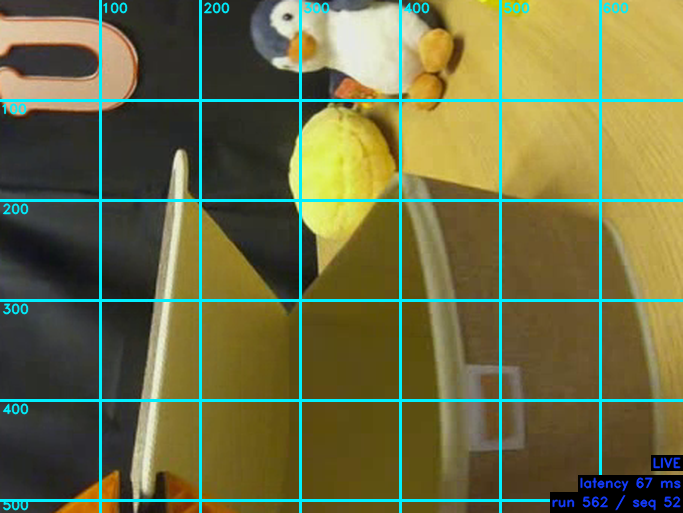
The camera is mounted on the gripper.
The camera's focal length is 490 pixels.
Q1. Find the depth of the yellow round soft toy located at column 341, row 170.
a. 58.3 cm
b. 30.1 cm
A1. a. 58.3 cm

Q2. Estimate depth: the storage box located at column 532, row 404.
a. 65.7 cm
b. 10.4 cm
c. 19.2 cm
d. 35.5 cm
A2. c. 19.2 cm

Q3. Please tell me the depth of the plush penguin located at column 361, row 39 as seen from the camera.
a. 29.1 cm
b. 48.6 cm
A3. b. 48.6 cm

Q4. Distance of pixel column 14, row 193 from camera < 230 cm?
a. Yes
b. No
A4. a. Yes

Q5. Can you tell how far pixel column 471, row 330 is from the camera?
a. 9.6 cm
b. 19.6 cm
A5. b. 19.6 cm

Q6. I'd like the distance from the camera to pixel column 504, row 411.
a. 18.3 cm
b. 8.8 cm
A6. a. 18.3 cm

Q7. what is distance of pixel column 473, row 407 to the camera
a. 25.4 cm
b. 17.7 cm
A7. b. 17.7 cm

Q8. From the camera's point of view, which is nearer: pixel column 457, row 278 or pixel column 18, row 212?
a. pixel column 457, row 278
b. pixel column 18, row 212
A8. a. pixel column 457, row 278

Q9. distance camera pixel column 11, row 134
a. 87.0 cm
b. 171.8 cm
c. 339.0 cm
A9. a. 87.0 cm

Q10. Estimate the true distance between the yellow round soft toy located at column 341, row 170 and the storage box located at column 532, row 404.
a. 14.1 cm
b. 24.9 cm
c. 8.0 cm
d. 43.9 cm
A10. d. 43.9 cm

